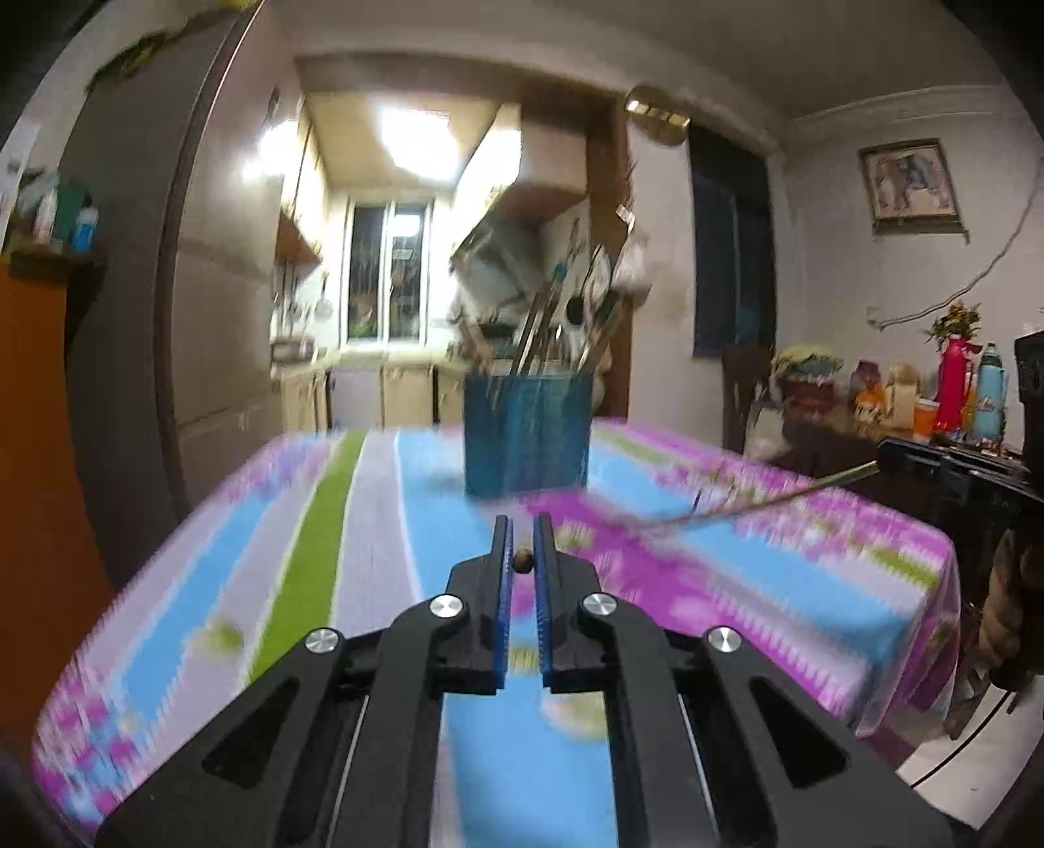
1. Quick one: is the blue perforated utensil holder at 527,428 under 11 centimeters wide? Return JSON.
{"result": false}
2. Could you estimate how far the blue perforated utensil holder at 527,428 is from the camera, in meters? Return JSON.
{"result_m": 0.420}
